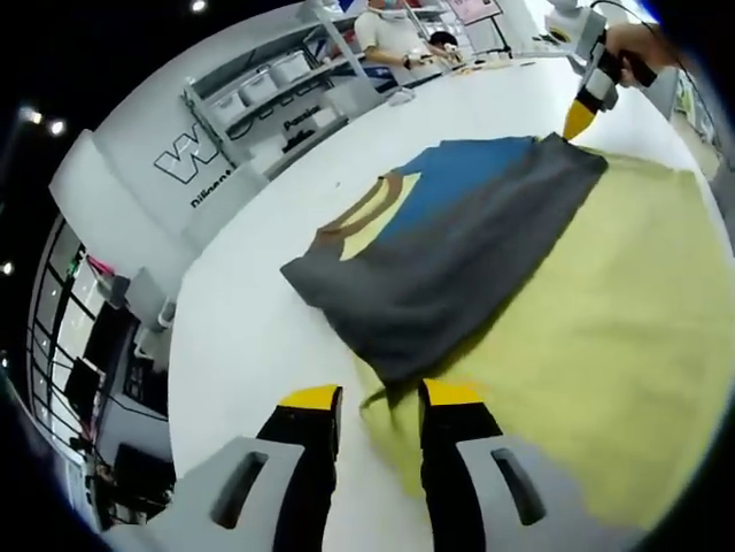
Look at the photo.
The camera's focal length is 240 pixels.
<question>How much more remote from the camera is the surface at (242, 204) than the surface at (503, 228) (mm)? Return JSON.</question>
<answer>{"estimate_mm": 746}</answer>
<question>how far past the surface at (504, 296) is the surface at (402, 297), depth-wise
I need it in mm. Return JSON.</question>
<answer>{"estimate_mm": 24}</answer>
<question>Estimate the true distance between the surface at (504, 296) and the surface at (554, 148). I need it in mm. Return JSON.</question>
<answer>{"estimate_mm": 193}</answer>
